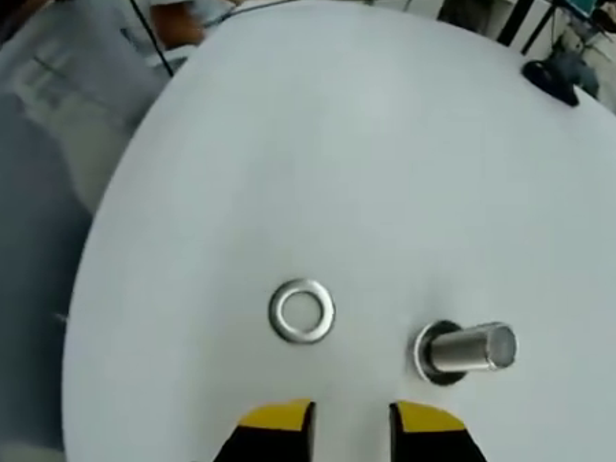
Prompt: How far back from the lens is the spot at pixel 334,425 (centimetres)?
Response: ~12.8cm

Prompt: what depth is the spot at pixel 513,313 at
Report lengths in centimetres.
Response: ~15.0cm

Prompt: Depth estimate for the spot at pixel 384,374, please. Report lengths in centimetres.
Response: ~13.9cm

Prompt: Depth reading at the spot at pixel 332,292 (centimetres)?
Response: ~15.9cm

